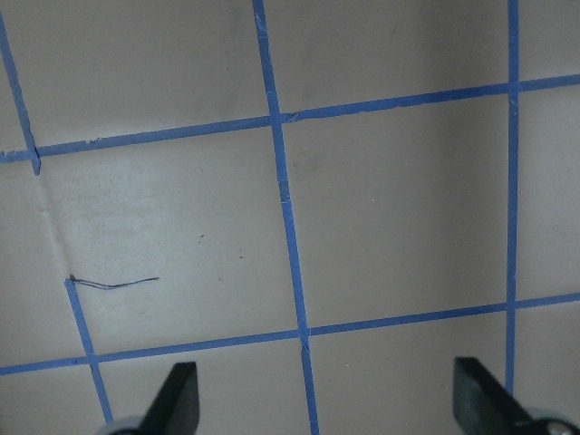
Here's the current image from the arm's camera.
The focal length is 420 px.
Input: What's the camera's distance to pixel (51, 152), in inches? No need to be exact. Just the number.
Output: 17
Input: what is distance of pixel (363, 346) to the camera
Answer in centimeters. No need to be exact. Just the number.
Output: 49
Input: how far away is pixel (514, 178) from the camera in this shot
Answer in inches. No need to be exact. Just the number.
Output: 17
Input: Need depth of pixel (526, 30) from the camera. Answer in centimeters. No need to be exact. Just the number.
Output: 40
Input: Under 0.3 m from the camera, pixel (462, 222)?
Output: No
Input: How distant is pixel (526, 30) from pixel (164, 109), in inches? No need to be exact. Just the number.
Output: 14
